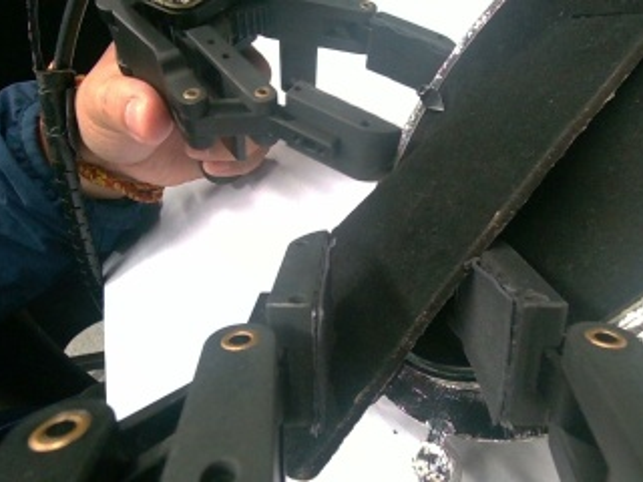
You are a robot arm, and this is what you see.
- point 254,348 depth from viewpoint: 0.066m.
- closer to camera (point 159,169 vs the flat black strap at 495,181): The flat black strap at 495,181.
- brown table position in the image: No brown table visible.
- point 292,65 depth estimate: 0.206m.
